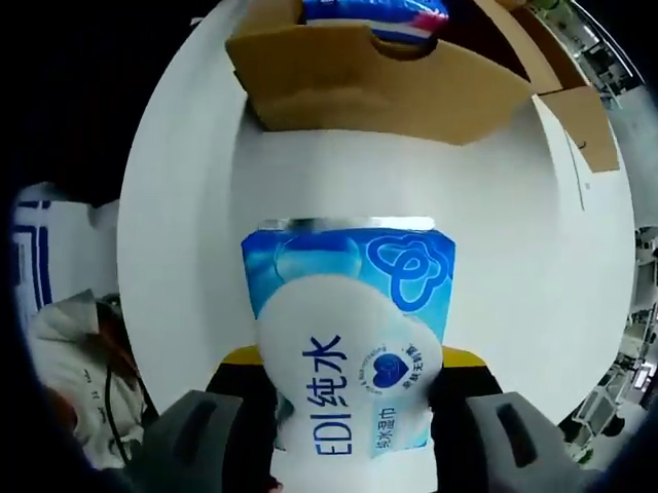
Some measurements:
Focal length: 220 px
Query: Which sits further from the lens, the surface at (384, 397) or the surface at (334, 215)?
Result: the surface at (334, 215)
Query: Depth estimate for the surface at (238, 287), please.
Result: about 141 mm
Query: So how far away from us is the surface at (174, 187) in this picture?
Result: about 139 mm
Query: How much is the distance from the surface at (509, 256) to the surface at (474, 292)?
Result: about 48 mm
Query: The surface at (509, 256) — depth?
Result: about 145 mm
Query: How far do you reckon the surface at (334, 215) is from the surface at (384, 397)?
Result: about 111 mm
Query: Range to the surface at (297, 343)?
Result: about 65 mm
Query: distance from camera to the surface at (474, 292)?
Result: about 145 mm
